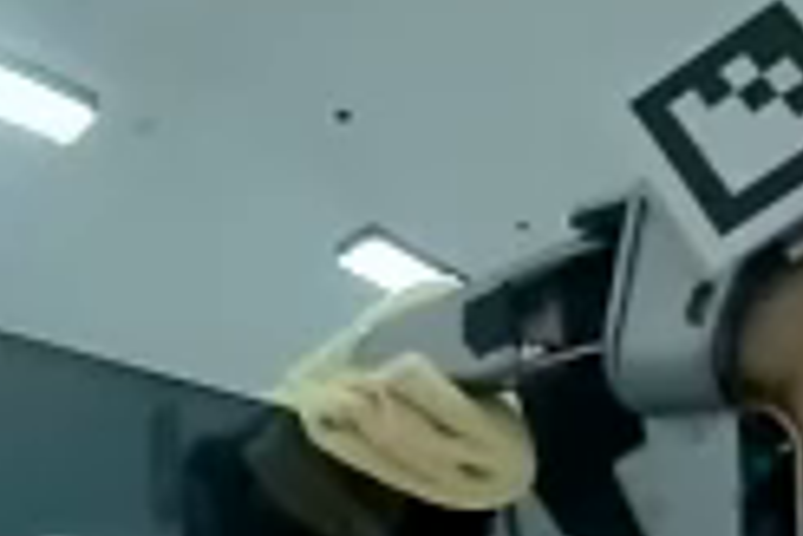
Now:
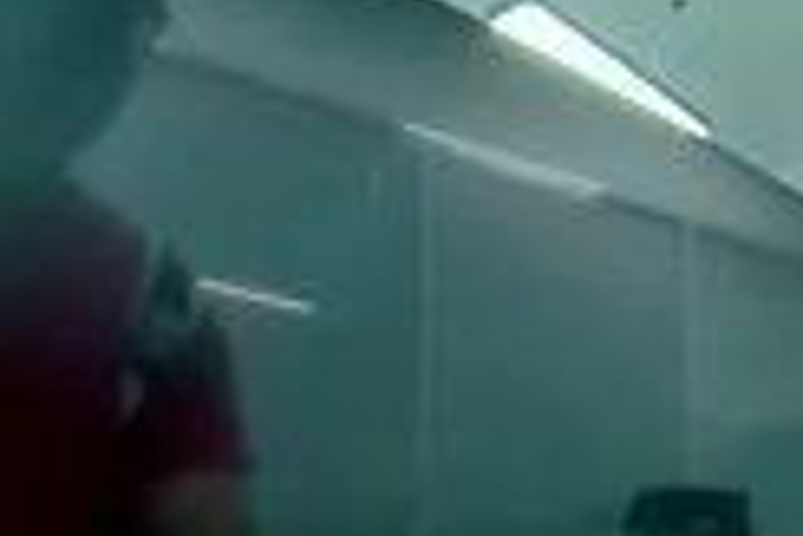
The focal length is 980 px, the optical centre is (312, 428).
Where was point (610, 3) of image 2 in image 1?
[453, 230]
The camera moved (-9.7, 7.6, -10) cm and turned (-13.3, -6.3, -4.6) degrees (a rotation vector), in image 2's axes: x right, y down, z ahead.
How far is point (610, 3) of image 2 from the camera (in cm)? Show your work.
Same point in image 1: (453, 230)
Lens distortion: too large to triangulate
Estimated depth ≈ 373.2 cm
